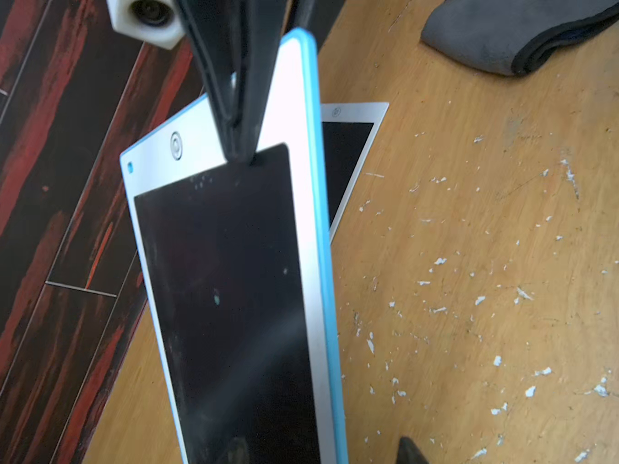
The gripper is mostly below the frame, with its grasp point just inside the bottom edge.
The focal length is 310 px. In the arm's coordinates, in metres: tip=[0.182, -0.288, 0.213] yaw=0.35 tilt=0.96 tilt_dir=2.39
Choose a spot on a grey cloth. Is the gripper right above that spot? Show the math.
Grey cloth: pixel (521, 33)
Where the gripper would land: (337, 445)
Offset right in the picture ≈ 0.112 m
Offset up in the picture ≈ 0.304 m
Picture right, in the arm's axes = (cos(yaw), sin(yaw)) = (cos(0.35), sin(0.35)) = (0.939, 0.343)
Picture up, in the arm's axes = (-sin(yaw), cos(yaw)) = (-0.343, 0.939)
Move = offset right × picture right + offset up × picture up = 0.112 × (0.939, 0.343) + 0.304 × (-0.343, 0.939) = (0.001, 0.324) m
Goal = tip + move = (0.182, -0.288) + (0.001, 0.324) = (0.183, 0.036) m
Distance to move = √(0.001² + 0.324²) = 0.324 m
Lined up (within 0.02 m)? 0.324 ≥ 0.02, so no
